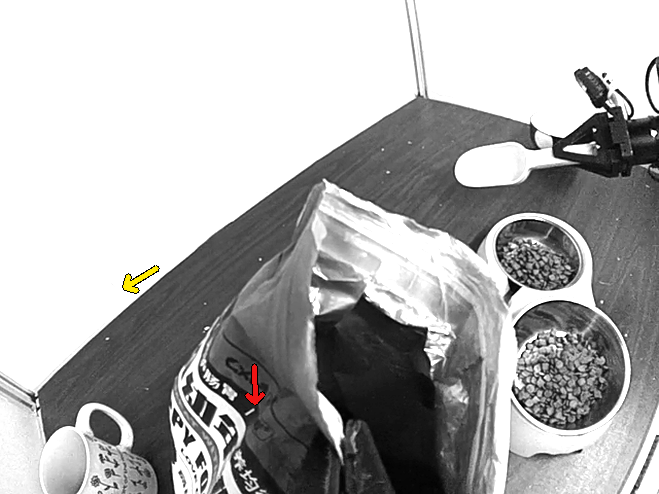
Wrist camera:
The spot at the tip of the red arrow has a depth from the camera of 111 mm.
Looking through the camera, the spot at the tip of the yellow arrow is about 552 mm away.
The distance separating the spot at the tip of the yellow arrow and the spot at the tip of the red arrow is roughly 570 mm.
